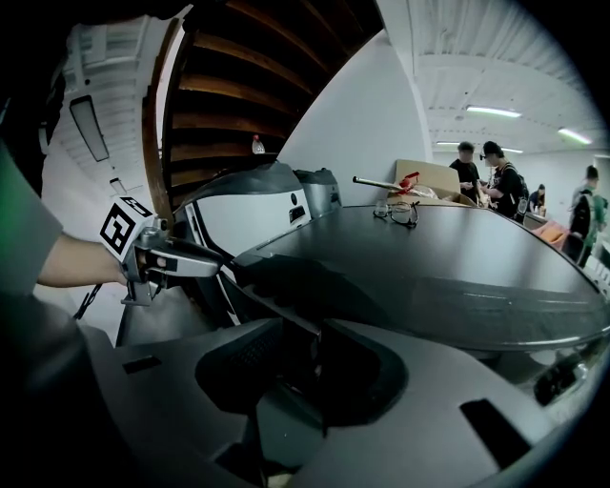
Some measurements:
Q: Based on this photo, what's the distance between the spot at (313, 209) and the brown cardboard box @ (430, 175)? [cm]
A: 103.8 centimeters
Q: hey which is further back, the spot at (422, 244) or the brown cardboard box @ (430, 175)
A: the brown cardboard box @ (430, 175)
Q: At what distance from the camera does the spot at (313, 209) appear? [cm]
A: 106.1 centimeters
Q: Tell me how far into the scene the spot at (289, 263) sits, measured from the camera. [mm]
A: 201 millimeters
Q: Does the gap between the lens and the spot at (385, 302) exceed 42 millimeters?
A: yes
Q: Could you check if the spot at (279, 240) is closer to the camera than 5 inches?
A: no
